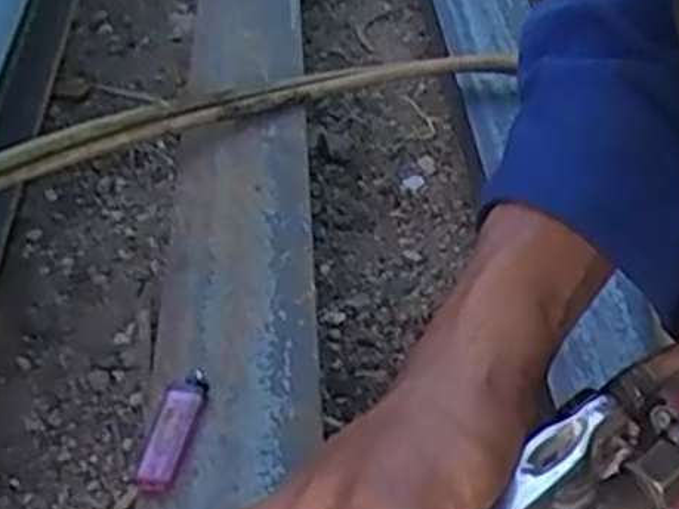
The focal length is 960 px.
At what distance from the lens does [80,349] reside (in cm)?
71.1

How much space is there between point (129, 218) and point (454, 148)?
0.304 meters

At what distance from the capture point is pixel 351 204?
84.1cm

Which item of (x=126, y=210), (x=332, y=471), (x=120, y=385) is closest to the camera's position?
(x=332, y=471)

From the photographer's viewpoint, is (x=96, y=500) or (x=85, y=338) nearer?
(x=96, y=500)

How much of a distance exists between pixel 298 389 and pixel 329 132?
39.8cm

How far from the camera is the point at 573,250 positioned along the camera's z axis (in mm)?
313

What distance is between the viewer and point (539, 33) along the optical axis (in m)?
0.371

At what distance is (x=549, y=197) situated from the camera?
320 mm

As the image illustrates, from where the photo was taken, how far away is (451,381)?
277 millimetres

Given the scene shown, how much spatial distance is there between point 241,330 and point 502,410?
344 millimetres

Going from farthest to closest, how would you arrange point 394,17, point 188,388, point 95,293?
point 394,17 → point 95,293 → point 188,388

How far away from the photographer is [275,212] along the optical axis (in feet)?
2.253

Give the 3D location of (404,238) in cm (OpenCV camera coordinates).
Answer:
(5.5, -1.3, 80.6)

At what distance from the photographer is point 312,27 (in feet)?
3.560

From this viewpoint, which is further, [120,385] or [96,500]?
[120,385]

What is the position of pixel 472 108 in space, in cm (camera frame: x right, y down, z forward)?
(11.5, -12.6, 82.2)

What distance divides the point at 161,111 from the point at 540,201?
46.5cm

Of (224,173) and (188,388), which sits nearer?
(188,388)

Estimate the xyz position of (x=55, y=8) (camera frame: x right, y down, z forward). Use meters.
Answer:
(-0.294, -0.256, 1.029)

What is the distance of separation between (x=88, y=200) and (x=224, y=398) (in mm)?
351

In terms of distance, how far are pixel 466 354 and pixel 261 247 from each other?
15.27 inches

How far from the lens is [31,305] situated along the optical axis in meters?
0.746
